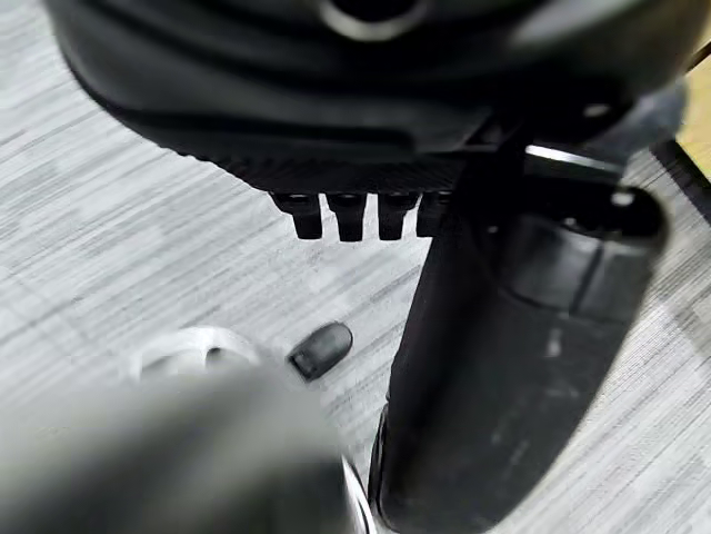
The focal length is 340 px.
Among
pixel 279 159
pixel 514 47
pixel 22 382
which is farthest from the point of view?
pixel 22 382

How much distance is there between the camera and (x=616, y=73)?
3.9 cm

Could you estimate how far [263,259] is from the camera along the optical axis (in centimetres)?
62.1

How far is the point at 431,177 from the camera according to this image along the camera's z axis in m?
0.065

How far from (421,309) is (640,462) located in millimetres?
790

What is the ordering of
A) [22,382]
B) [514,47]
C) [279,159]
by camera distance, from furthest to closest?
[22,382] → [279,159] → [514,47]

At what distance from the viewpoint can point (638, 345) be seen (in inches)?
25.48

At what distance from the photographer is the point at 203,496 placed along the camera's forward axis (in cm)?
15.0

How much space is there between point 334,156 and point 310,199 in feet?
0.221

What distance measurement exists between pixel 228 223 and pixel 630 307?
66.5cm

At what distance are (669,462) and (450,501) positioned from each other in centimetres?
81.5

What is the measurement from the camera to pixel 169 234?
0.615m

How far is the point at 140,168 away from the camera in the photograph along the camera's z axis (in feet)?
2.079

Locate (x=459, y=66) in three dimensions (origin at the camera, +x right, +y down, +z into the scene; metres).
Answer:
(0.011, -0.026, 0.040)

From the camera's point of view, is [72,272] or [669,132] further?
[72,272]

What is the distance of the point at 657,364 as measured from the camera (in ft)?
2.109

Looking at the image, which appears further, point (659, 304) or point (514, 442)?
point (659, 304)

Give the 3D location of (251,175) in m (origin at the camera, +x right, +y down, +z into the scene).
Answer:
(-0.028, -0.025, 0.079)

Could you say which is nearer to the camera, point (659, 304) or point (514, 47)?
point (514, 47)

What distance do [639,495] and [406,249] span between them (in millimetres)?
604

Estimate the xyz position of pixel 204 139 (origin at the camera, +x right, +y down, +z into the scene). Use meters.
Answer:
(-0.027, -0.023, 0.056)

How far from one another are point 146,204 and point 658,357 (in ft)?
3.290

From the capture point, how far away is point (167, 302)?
0.591 m
